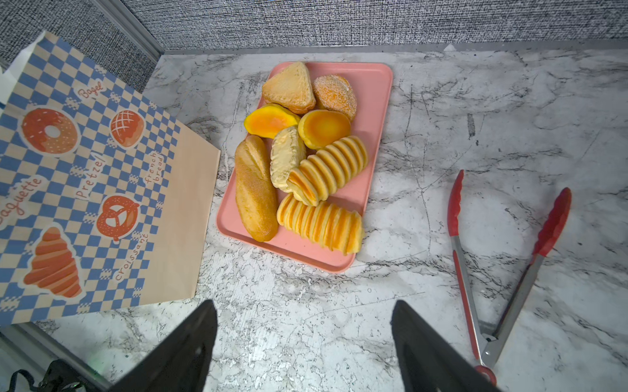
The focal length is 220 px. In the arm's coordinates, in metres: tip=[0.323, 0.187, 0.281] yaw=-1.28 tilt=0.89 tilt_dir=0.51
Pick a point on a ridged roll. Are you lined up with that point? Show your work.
Ridged roll: at (330, 168)
Spot straight below the gripper: (348, 292)
Error right in the image ≈ -0.010 m
Error up in the image ≈ 0.166 m
Image right, in the arm's axes = (cos(yaw), sin(yaw)) = (cos(-1.28), sin(-1.28)) = (0.287, -0.958)
Image up, in the arm's axes = (-sin(yaw), cos(yaw)) = (0.958, 0.287)
Move = error right × image right + error up × image up = -0.010 × (0.287, -0.958) + 0.166 × (0.958, 0.287) = (0.156, 0.057) m
New position = tip + move = (0.323, 0.187) + (0.156, 0.057) = (0.479, 0.244) m
Distance to move = √(0.156² + 0.057²) = 0.166 m
Lined up (within 0.02 m)? 0.166 ≥ 0.02, so no
